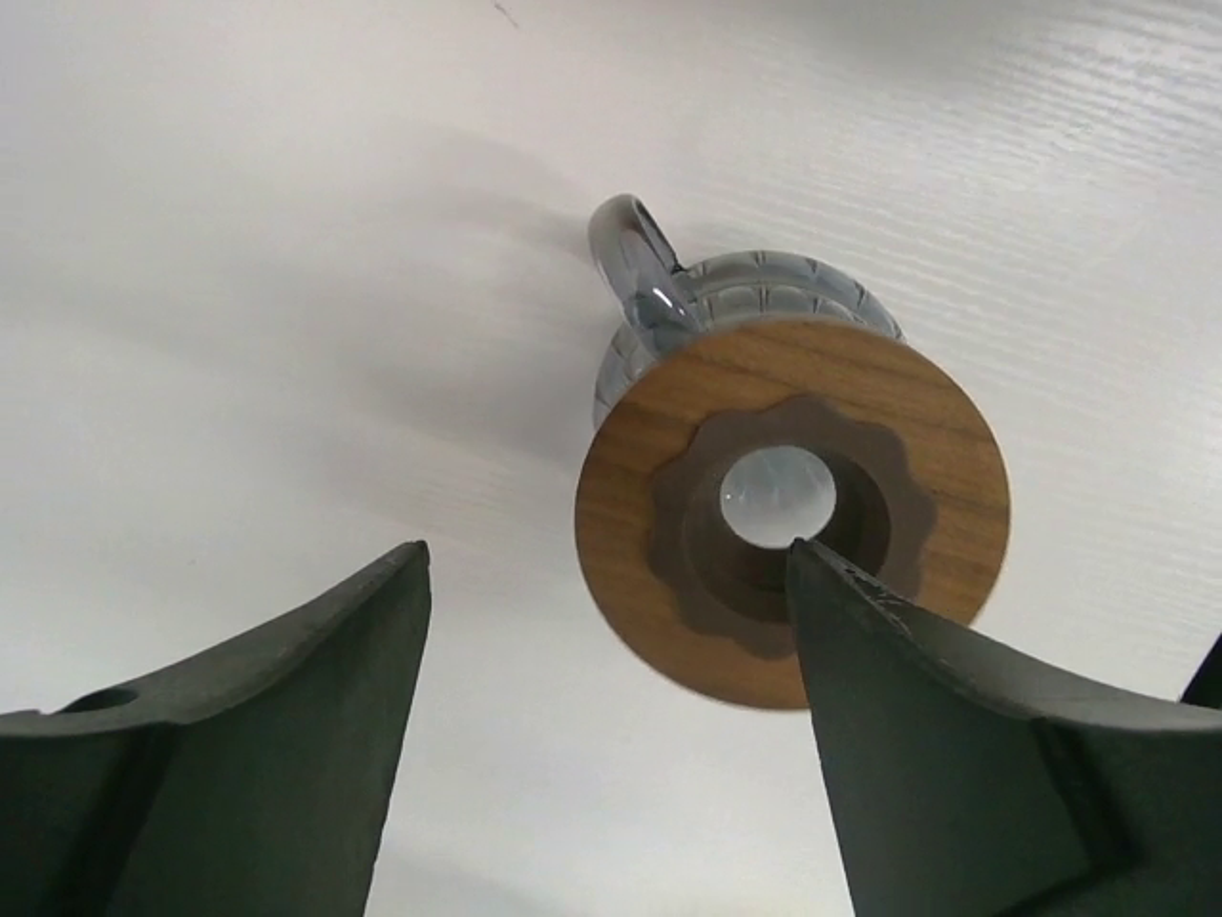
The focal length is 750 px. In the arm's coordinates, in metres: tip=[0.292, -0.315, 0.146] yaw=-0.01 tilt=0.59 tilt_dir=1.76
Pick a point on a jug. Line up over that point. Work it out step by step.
Jug: pixel (778, 495)
Where the gripper would land: (625, 504)
Offset right in the image ≈ 0.038 m
Offset up in the image ≈ -0.007 m
Image right, in the arm's axes = (cos(yaw), sin(yaw)) = (cos(-0.01), sin(-0.01)) = (1.000, -0.010)
Image up, in the arm's axes = (-sin(yaw), cos(yaw)) = (0.010, 1.000)
Move = offset right * image right + offset up * image up = 0.038 * (1.000, -0.010) + (-0.007) * (0.010, 1.000) = (0.038, -0.007) m
Target = tip + move = (0.292, -0.315) + (0.038, -0.007) = (0.330, -0.322) m
Distance to move = sqrt(0.038^2 + (-0.007)^2) = 0.039 m
Lined up already (within 0.02 m)? 0.039 >= 0.02, so no
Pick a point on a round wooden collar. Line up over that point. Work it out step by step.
Round wooden collar: pixel (694, 597)
Where the gripper would land: (625, 504)
Offset right in the image ≈ 0.017 m
Offset up in the image ≈ -0.024 m
Image right, in the arm's axes = (cos(yaw), sin(yaw)) = (cos(-0.01), sin(-0.01)) = (1.000, -0.010)
Image up, in the arm's axes = (-sin(yaw), cos(yaw)) = (0.010, 1.000)
Move = offset right * image right + offset up * image up = 0.017 * (1.000, -0.010) + (-0.024) * (0.010, 1.000) = (0.017, -0.024) m
Target = tip + move = (0.292, -0.315) + (0.017, -0.024) = (0.309, -0.339) m
Distance to move = sqrt(0.017^2 + (-0.024)^2) = 0.029 m
Lined up already (within 0.02 m)? 0.029 >= 0.02, so no
